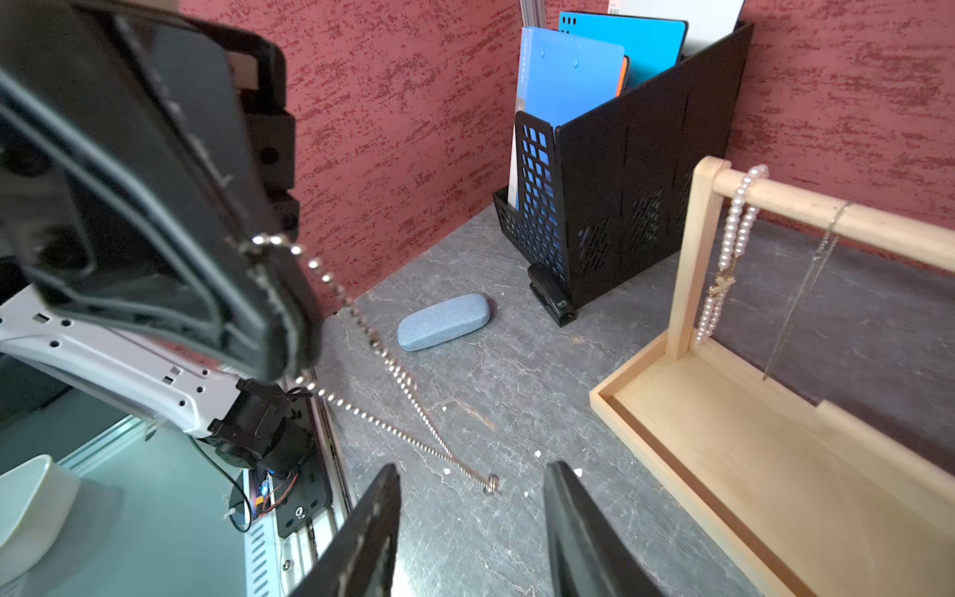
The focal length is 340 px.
**What would it take, sideways and vertically, for the arm to point at the wooden stand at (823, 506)?**
Right 31.6 centimeters and down 20.8 centimeters

**Forward gap along the gripper's axis between gripper tips and the wooden stand?**
12.9 centimeters

